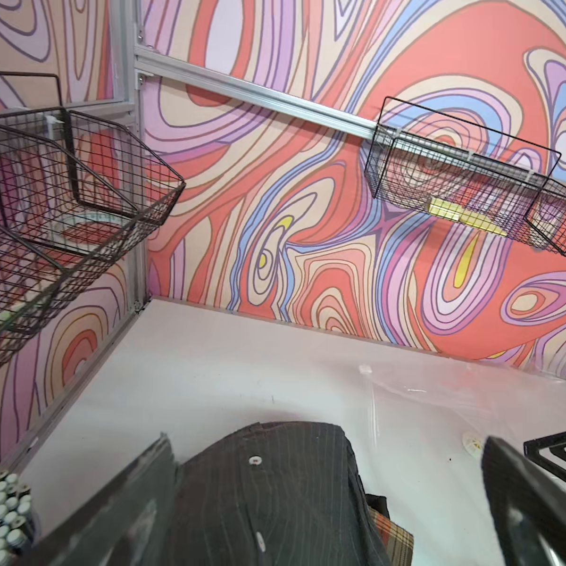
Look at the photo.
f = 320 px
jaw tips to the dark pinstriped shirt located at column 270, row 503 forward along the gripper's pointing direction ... 0.09 metres.
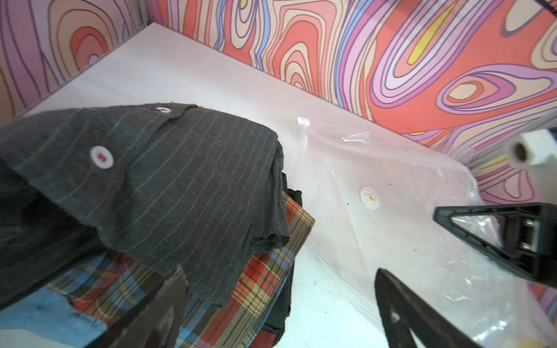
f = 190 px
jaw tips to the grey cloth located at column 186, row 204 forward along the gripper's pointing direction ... 0.06 metres.
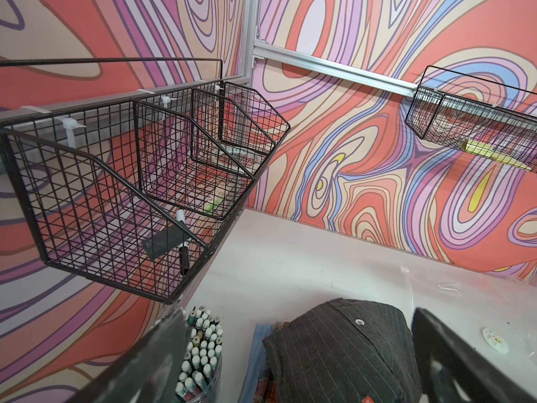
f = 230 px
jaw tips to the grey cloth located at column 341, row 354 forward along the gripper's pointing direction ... 0.09 metres.
